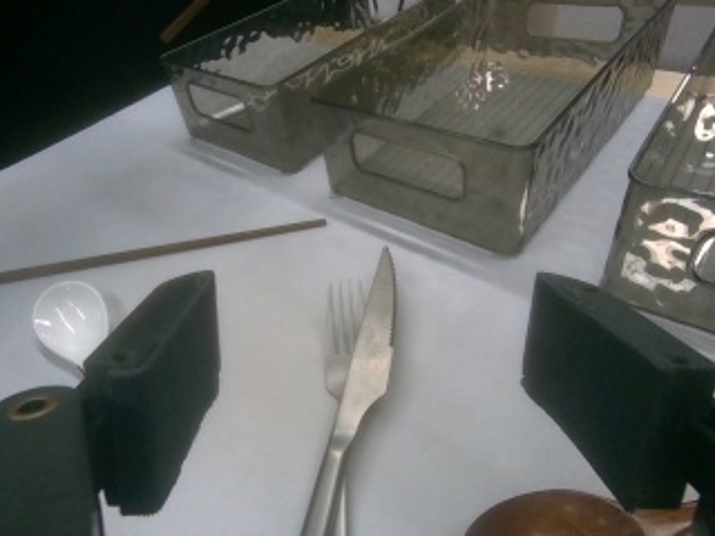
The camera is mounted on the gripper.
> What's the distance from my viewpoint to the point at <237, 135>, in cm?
41.0 centimetres
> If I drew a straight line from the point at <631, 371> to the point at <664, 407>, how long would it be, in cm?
0.6 centimetres
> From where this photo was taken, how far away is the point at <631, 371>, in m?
0.072 metres
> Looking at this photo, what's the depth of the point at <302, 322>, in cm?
28.3 centimetres
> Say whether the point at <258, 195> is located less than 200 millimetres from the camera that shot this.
no
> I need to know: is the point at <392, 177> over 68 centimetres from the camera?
no
